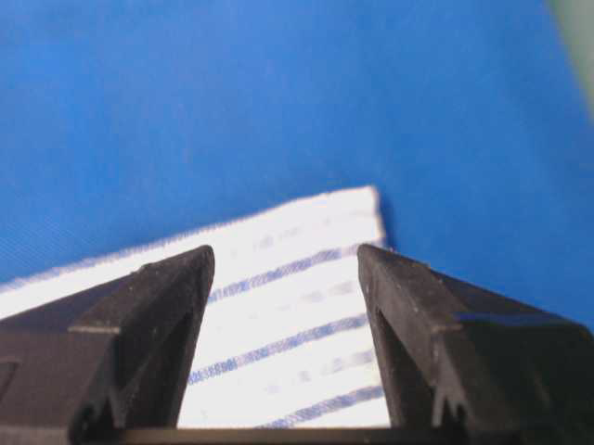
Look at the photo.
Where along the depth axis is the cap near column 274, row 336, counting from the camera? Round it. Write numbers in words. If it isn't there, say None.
None
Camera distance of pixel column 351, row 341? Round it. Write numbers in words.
Twenty-three centimetres
